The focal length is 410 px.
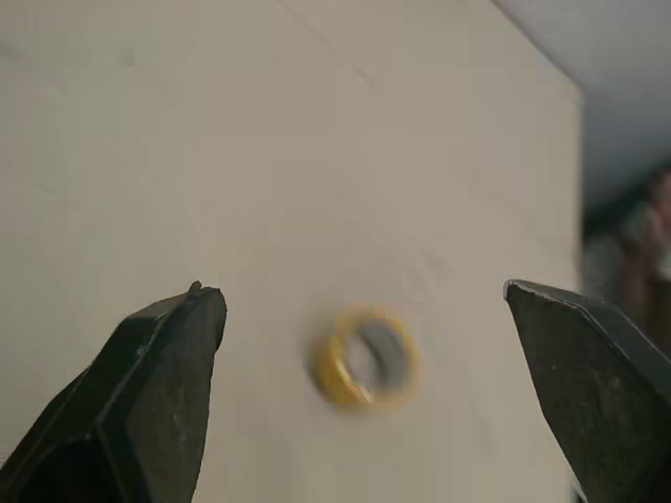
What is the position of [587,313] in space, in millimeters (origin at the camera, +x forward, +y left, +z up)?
(70, -44, -10)

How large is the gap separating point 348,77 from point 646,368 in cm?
27.2

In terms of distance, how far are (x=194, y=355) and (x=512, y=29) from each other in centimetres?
62.7

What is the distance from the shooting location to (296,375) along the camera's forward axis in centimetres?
16.2

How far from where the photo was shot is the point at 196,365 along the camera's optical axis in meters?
0.079

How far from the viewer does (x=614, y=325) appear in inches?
2.64

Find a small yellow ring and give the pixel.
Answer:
[366, 355]

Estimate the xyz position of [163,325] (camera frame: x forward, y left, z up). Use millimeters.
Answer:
(70, 29, -12)

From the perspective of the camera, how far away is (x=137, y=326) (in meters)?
0.070

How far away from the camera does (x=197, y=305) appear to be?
8.2 cm

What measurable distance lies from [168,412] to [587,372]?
0.069 meters

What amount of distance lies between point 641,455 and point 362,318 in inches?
5.43

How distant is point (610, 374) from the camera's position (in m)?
0.063

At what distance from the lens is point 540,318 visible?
0.279ft

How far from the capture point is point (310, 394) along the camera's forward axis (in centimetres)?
16.1
